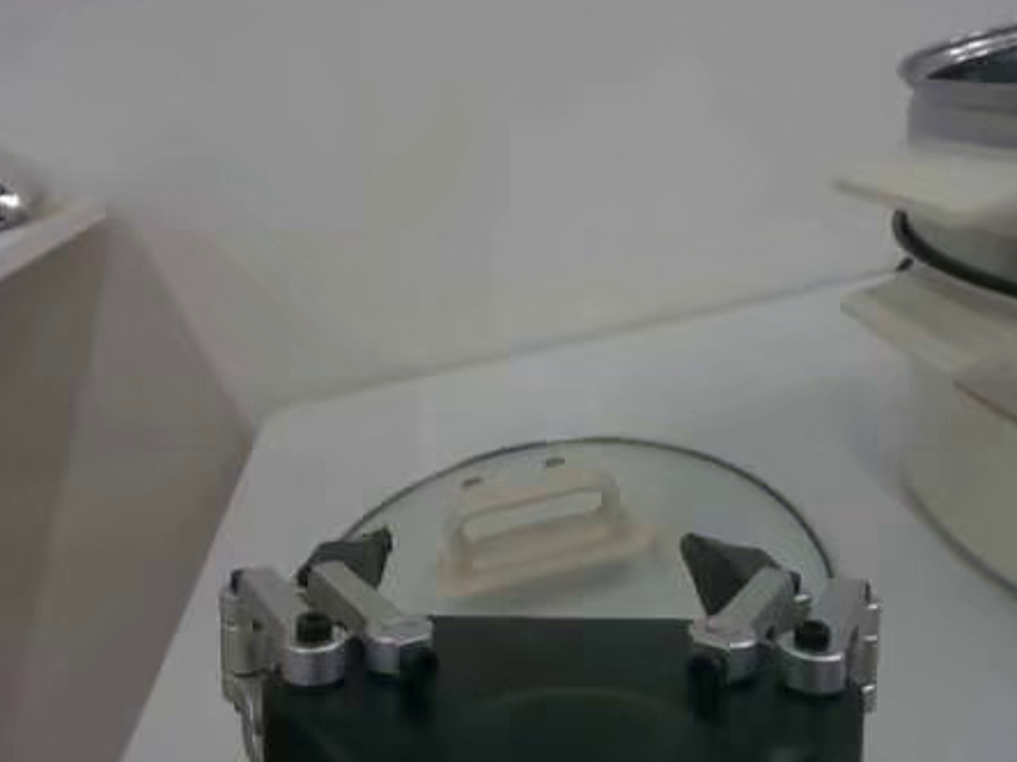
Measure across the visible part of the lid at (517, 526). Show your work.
Physical span ≈ 26.4 cm
Edges: (357, 524), (811, 531)
Apparent span = √((811 - 357)² + (531 - 524)²) = 454 px
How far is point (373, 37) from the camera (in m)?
0.554
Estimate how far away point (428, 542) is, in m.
0.437
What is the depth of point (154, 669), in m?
0.763
